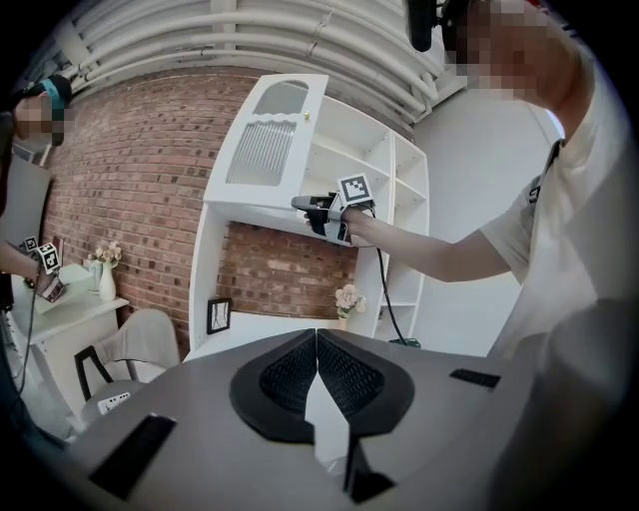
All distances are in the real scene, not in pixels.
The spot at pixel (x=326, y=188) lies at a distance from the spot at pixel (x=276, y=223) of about 37.6 cm.
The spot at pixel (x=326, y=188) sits 77.0 cm from the camera.
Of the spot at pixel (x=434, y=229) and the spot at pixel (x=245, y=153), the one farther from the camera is the spot at pixel (x=434, y=229).
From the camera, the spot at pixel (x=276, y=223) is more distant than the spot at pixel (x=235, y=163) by 16.1 cm.
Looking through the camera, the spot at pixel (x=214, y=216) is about 45.9 cm away.
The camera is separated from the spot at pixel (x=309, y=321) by 74.1 cm.
